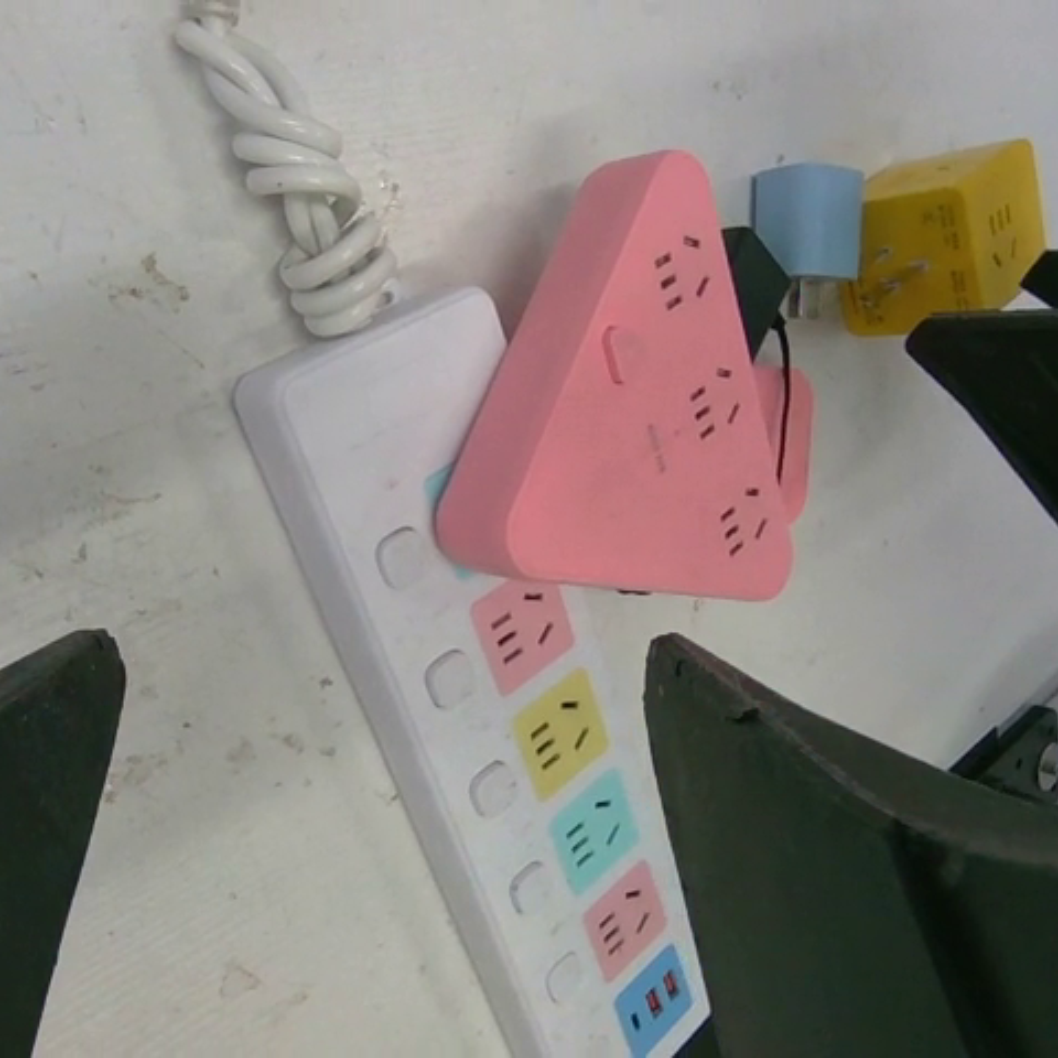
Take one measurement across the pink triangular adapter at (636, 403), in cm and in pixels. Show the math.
Real span ≈ 12.6 cm
Edge pixels: (606, 586), (678, 151)
Span in the image = √((678 - 606)² + (586 - 151)²) = 441 px
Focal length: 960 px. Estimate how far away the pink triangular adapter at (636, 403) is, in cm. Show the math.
Depth = focal length · real span / span in the image = 960 · 12.6 / 441 = 27.4 cm
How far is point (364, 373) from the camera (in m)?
0.257
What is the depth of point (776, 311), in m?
0.361
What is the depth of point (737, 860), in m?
0.107
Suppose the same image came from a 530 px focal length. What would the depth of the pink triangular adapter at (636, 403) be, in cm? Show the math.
Depth = focal length · real span / span in the image = 530 · 12.6 / 441 = 15.1 cm
